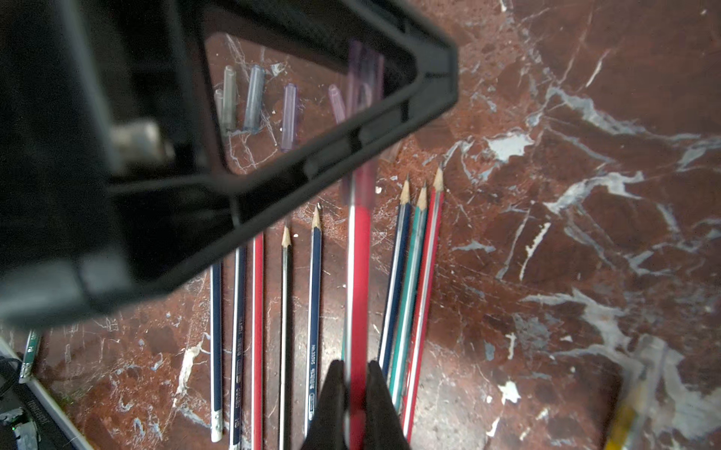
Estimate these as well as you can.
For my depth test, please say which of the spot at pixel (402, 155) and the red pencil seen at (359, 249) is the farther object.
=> The spot at pixel (402, 155)
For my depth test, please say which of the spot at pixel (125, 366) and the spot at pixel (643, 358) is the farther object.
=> The spot at pixel (125, 366)
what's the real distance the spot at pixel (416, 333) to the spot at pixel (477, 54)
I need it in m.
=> 0.159 metres
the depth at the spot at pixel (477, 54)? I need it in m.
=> 0.153 metres
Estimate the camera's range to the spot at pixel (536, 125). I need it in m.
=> 0.140 metres
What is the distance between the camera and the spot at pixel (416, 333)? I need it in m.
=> 0.144 metres
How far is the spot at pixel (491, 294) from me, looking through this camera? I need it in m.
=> 0.139 metres
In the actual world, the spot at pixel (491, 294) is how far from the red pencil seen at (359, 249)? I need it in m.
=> 0.101 metres
